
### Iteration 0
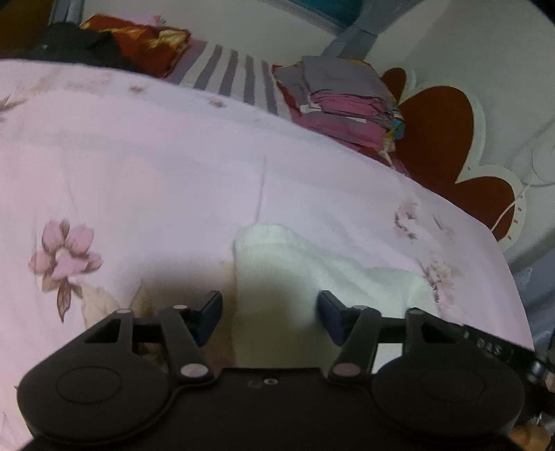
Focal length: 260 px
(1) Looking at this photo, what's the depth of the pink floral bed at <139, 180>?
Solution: 177 mm.
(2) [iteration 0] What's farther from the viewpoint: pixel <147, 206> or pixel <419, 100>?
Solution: Pixel <419, 100>.

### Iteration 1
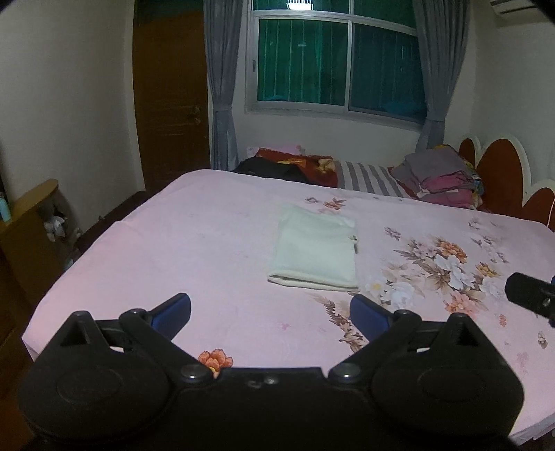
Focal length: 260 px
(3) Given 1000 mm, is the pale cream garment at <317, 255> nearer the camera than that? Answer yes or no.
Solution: Yes.
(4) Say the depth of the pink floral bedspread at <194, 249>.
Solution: 583 mm.
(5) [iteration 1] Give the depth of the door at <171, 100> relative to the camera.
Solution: 2096 mm.
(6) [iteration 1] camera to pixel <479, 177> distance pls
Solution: 1409 mm.
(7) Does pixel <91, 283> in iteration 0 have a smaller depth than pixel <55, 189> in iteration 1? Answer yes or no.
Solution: Yes.
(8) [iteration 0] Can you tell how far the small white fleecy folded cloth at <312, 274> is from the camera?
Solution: 158 mm.
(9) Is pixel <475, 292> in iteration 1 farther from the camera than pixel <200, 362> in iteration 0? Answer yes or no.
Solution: Yes.
